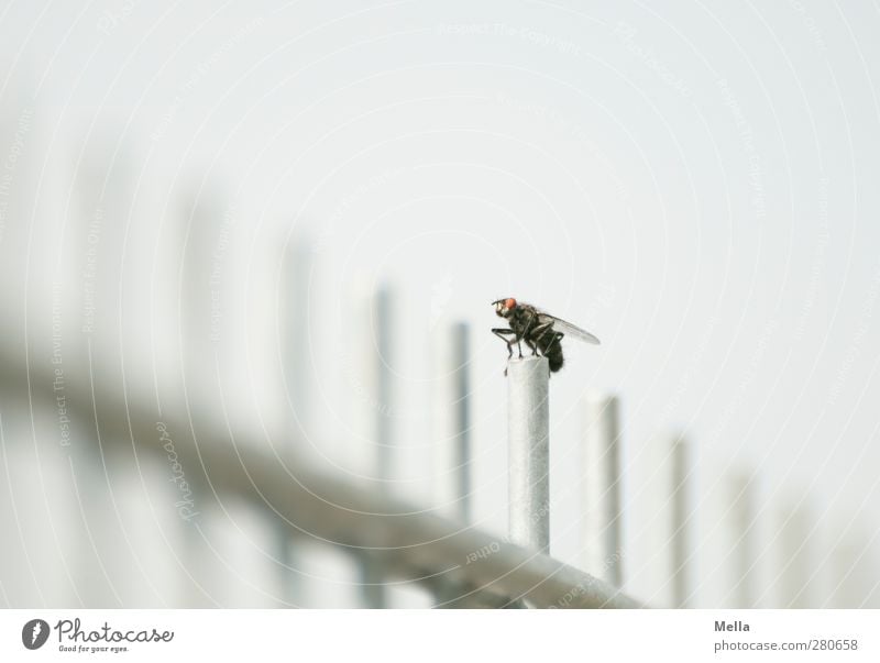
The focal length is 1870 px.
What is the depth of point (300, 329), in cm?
17.0
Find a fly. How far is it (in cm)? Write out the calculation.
Location: (536, 331)
Edge pixels: (495, 312), (597, 344)
Size in the image = sqrt((597 - 495)^2 + (344 - 312)^2) = 107 px
Real size ≈ 1.0 cm
Distance = focal length * real size / size in the image = 1870 * 1.0 / 107 = 17.5 cm
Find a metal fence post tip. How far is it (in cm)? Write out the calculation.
Location: (529, 453)
Edge pixels: (527, 358), (531, 548)
Size in the image = sqrt((531 - 527)^2 + (548 - 358)^2) = 190 px
Real size ≈ 1.6 cm
Distance = focal length * real size / size in the image = 1870 * 1.6 / 190 = 15.7 cm
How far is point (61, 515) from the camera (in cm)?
16.0
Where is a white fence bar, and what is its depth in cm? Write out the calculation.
Location: (451, 421)
Edge pixels: (451, 327), (453, 516)
Size in the image = sqrt((453 - 451)^2 + (516 - 327)^2) = 189 px
Real size ≈ 1.8 cm
Distance = focal length * real size / size in the image = 1870 * 1.8 / 189 = 17.8 cm
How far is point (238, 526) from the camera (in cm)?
16.0
